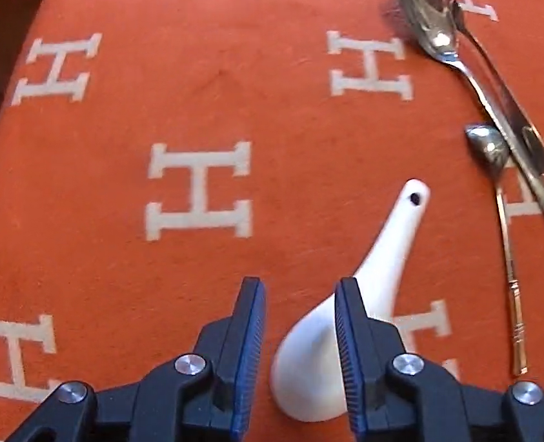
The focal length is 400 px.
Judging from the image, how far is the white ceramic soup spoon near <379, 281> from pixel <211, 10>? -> Roughly 185 millimeters.
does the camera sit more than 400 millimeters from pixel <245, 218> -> Nope.
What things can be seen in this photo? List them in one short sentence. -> A white spoon, some metal utensils including spoons, an orange cloth patterned with pale H shapes, and dark gripper fingers are in view.
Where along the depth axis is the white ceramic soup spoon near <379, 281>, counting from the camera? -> Roughly 180 millimeters.
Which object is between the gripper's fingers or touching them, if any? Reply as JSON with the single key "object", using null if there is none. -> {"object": "white spoon"}
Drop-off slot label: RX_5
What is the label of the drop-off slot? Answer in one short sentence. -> The drop-off slot is labelled RX_5.
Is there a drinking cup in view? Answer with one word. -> No
